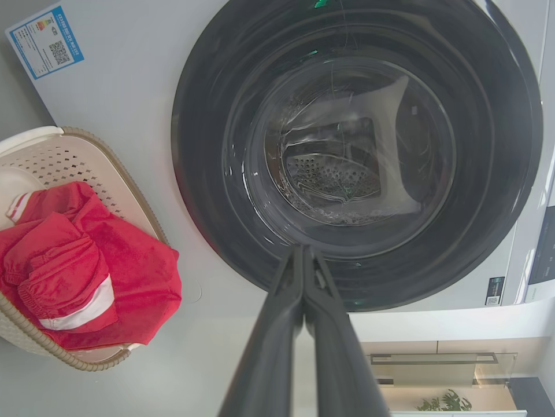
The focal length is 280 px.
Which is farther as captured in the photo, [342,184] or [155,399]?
[155,399]

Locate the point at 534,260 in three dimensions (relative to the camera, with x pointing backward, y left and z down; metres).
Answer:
(-0.368, -0.369, 0.075)

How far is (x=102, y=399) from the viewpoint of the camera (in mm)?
468

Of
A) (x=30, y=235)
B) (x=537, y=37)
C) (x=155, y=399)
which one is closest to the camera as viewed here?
(x=537, y=37)

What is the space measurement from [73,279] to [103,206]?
0.327 feet

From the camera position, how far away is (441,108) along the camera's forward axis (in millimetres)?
312

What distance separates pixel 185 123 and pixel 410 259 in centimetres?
34.4

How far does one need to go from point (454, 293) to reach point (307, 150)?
31.8cm

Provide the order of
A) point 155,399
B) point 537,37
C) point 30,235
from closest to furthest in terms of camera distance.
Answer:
point 537,37
point 30,235
point 155,399

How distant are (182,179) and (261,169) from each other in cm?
11.2

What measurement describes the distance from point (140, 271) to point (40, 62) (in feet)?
0.957

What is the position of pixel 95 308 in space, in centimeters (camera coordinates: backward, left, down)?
(-37.4, 23.8, 13.1)

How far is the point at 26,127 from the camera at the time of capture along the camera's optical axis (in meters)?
0.397

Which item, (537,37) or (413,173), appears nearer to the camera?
(537,37)

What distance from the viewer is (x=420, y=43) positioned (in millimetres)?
281

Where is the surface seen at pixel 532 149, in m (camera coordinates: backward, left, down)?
(-0.276, -0.270, -0.063)

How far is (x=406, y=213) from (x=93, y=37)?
1.460ft

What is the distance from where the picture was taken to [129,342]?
1.252 ft

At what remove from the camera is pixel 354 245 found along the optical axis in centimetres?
42.9

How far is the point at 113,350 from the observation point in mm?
382

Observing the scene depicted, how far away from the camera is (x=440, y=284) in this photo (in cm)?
36.9

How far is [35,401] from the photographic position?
37.3cm

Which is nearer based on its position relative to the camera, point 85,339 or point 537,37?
point 537,37
